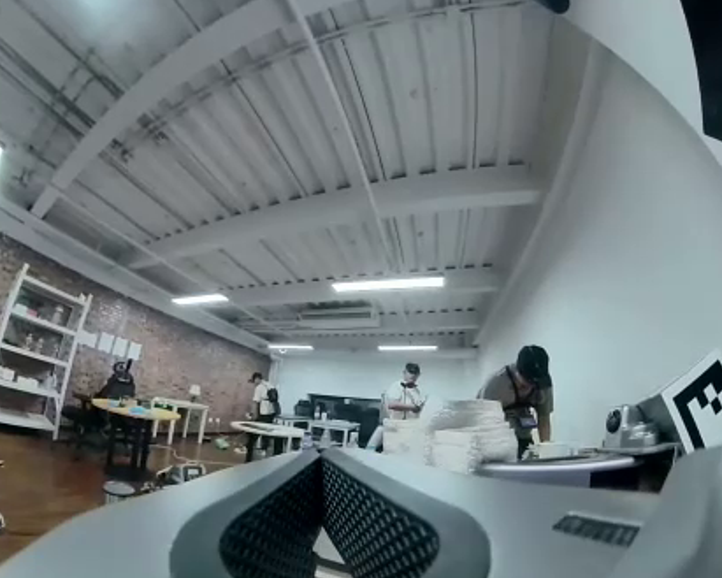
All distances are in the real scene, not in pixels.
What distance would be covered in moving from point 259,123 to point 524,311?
340.0 centimetres

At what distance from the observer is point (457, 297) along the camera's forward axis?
4.567 metres

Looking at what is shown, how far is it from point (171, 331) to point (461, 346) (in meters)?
6.163

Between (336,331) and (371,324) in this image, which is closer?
(371,324)

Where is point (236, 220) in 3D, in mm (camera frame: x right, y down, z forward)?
(-1343, -778, 2677)

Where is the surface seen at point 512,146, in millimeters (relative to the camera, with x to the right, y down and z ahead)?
(1228, -1144, 1929)

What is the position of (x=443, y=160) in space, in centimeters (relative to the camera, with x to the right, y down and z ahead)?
(70.4, -107.2, 213.1)

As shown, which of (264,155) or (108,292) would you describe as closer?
(264,155)

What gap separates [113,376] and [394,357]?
5.003m

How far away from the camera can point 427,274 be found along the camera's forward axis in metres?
2.718

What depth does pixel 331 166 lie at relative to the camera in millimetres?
2200

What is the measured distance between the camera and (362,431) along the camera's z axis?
5.090 meters

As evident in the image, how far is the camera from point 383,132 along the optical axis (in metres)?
1.927

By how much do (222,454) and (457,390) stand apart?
15.965ft

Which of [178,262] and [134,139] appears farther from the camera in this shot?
[178,262]

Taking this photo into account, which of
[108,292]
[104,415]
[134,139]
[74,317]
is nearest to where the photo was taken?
[134,139]

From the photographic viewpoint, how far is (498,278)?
3492 millimetres

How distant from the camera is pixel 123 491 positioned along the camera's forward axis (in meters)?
1.028

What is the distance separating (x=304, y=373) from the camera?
585.4 centimetres

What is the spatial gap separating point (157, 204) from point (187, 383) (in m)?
3.735

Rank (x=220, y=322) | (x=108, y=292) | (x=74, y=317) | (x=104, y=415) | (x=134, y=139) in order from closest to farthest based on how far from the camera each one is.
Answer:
(x=134, y=139), (x=104, y=415), (x=74, y=317), (x=108, y=292), (x=220, y=322)

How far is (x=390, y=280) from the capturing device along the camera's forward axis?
9.189 ft

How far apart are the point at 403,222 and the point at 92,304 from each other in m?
4.634
